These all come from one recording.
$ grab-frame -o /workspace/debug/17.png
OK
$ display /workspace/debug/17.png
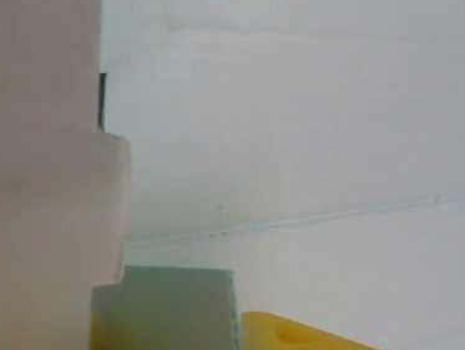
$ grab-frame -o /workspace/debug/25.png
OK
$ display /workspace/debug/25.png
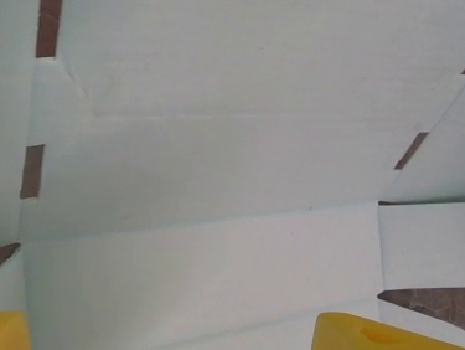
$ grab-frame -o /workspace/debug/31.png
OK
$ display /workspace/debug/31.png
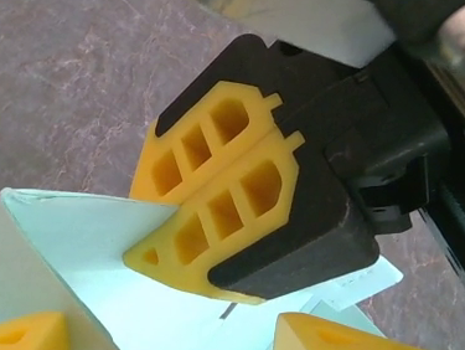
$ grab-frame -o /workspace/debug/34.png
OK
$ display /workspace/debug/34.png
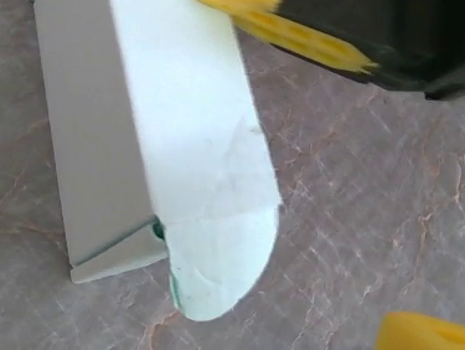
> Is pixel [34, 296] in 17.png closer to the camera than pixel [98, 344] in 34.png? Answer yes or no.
yes
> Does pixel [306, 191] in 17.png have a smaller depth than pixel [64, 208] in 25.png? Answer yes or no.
no
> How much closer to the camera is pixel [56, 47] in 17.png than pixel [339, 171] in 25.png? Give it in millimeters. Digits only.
132
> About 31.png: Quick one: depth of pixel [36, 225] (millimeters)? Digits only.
98
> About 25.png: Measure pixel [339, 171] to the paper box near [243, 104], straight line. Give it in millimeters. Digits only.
62
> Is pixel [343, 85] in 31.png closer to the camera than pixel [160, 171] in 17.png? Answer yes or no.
yes
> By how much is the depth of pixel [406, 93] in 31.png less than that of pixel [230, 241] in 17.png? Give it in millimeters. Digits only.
76
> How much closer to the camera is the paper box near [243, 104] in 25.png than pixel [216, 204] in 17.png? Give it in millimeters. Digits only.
29
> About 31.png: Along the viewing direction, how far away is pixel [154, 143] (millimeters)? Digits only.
132
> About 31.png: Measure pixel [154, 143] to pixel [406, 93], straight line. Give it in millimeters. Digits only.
65
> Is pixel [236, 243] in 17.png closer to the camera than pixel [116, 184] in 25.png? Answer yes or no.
no
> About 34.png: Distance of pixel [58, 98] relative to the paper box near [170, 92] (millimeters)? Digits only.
91
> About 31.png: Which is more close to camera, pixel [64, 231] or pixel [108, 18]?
pixel [64, 231]
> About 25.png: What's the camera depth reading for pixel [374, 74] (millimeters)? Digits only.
157
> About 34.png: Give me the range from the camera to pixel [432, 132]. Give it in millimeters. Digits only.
399
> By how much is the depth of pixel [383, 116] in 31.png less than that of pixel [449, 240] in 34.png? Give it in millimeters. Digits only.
273
